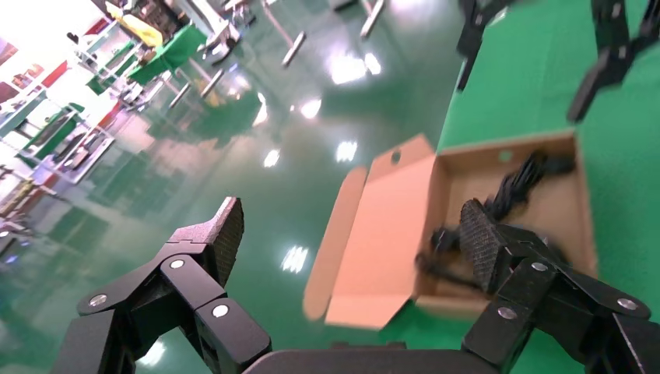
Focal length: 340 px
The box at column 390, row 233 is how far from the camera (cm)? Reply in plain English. Depth: 55.8 cm.
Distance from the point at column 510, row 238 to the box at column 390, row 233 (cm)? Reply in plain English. 43.8 cm
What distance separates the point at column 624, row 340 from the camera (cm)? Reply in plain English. Depth: 8.1 cm.
